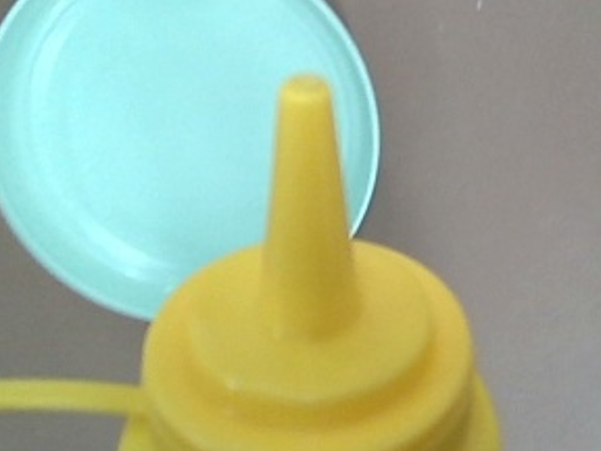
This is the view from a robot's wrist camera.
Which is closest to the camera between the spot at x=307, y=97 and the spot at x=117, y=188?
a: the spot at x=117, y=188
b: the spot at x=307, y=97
b: the spot at x=307, y=97
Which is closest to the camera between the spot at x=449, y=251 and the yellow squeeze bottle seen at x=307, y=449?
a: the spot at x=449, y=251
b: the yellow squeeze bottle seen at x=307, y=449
b: the yellow squeeze bottle seen at x=307, y=449
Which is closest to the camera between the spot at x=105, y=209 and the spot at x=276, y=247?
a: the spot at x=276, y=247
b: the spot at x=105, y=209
a: the spot at x=276, y=247
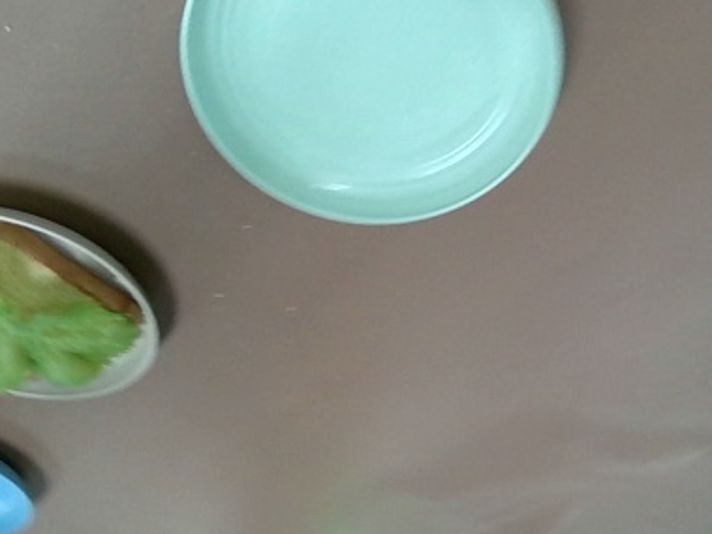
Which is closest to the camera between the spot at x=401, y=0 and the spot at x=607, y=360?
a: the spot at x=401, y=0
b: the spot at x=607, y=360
a: the spot at x=401, y=0
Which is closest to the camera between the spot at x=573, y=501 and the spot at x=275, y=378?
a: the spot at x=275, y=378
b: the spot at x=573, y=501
a: the spot at x=275, y=378
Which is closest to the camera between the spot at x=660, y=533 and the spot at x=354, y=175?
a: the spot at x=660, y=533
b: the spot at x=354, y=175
b: the spot at x=354, y=175
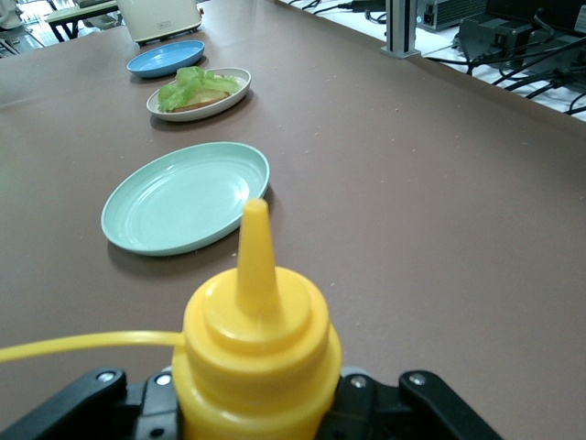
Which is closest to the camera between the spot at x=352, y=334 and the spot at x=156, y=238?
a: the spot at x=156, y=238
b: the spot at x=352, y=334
b: the spot at x=352, y=334
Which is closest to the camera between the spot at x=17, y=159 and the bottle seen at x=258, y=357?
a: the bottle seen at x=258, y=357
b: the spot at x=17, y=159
a: the bottle seen at x=258, y=357
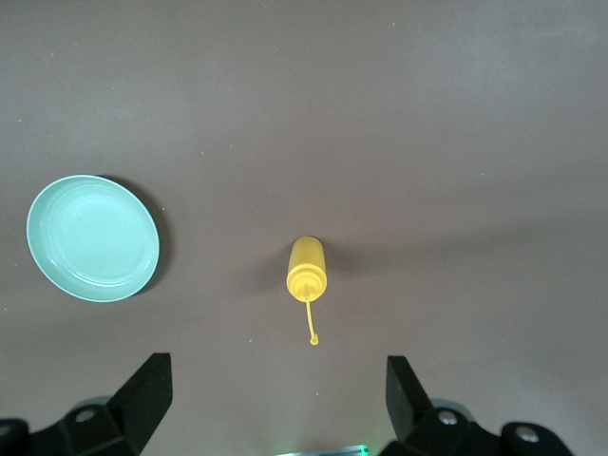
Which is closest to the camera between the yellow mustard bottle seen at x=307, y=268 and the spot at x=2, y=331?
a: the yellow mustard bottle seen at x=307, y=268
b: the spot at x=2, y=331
a: the yellow mustard bottle seen at x=307, y=268
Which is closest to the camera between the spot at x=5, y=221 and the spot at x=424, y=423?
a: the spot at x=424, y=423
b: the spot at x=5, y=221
a: the spot at x=424, y=423
